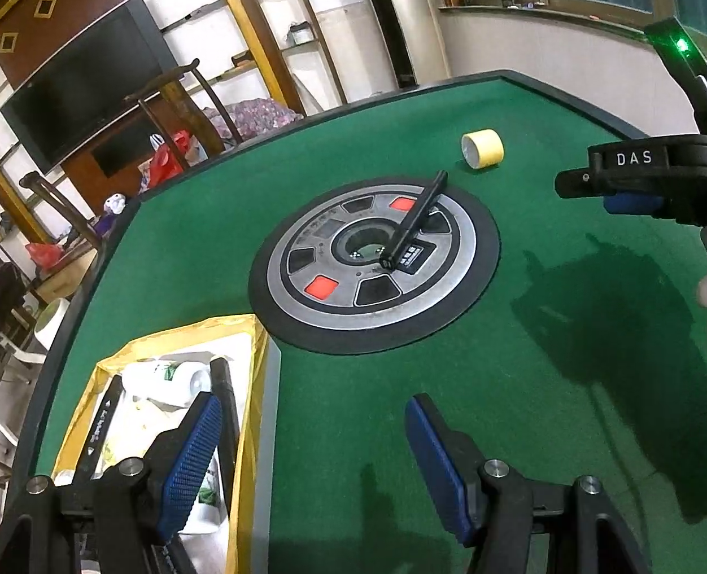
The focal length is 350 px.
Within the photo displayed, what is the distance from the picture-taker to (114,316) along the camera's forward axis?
0.35m

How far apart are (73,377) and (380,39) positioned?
2.30 metres

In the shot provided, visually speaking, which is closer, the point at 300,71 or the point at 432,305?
the point at 432,305

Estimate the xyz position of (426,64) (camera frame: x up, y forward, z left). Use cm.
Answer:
(122.0, 159.7, -43.4)

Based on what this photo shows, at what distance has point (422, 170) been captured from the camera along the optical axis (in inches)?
14.81

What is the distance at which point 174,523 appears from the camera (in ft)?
0.19

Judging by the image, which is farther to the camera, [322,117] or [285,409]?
[322,117]

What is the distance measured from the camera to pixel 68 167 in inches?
67.34

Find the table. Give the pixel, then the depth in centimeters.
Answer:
[573, 369], 17.9 centimeters

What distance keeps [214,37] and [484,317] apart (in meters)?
2.21

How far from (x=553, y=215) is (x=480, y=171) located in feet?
0.34

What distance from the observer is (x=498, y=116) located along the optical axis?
44.3 centimetres

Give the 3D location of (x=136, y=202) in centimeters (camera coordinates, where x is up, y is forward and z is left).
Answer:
(18.7, 61.3, 45.1)

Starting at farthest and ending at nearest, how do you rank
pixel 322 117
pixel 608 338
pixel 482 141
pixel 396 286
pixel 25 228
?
pixel 25 228
pixel 322 117
pixel 482 141
pixel 396 286
pixel 608 338

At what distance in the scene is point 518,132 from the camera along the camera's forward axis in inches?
15.56

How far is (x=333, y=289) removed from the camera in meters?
0.28

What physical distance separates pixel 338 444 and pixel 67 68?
2448 millimetres

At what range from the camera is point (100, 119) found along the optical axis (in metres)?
1.55
